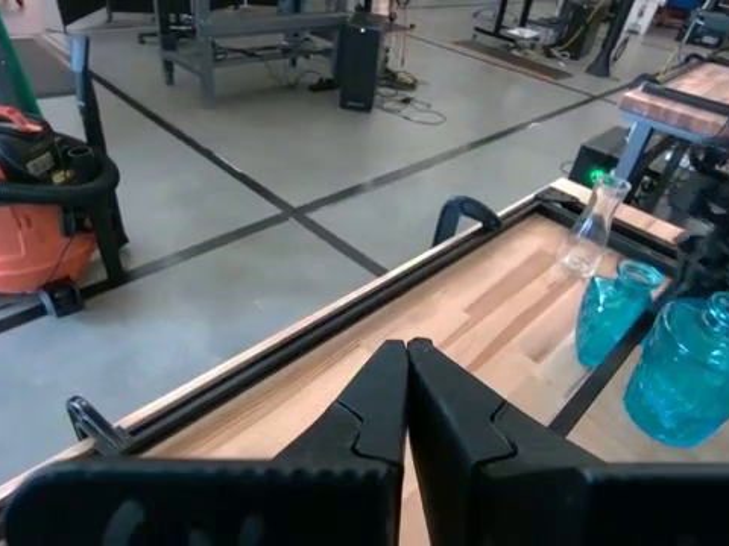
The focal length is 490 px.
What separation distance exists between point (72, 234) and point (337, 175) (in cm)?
151.8

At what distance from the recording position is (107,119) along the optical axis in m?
3.113

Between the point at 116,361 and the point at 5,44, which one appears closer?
the point at 116,361

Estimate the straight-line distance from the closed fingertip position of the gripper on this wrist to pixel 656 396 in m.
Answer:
0.263

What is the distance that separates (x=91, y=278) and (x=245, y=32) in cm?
228.9

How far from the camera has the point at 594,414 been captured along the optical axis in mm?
339

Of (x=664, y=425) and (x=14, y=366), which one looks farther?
(x=14, y=366)

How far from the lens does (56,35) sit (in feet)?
14.627

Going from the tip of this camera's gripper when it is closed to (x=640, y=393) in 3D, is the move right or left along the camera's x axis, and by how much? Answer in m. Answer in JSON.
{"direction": "right", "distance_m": 0.168}

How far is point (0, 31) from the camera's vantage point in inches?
92.72

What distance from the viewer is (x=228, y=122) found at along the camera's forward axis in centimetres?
329.5

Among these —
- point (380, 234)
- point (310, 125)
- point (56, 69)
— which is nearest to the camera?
point (380, 234)

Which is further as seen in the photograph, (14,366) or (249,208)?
(249,208)

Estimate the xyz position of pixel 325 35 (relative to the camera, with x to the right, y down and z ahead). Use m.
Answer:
(-0.304, -1.871, 3.875)

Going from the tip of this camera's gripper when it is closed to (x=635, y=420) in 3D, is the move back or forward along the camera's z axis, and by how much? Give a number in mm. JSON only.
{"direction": "forward", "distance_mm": 217}

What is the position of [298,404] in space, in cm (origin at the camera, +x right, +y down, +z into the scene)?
(-6.6, 13.1, 48.9)

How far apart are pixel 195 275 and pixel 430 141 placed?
2062 mm

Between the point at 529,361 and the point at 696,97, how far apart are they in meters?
1.569

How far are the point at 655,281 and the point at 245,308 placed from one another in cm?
153.3

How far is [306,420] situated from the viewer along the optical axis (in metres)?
0.475

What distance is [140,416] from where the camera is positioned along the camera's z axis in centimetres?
44.2

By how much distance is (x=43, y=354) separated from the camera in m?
1.554

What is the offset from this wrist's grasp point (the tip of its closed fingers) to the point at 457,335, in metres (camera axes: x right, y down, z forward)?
(0.103, 0.056, 0.486)

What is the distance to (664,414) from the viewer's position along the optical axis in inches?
11.85

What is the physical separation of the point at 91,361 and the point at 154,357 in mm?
186

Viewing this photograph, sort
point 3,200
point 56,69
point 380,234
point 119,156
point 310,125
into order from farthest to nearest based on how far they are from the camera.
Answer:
point 56,69
point 310,125
point 119,156
point 380,234
point 3,200

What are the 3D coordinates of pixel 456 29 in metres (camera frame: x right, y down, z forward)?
(1.202, -3.185, 6.424)
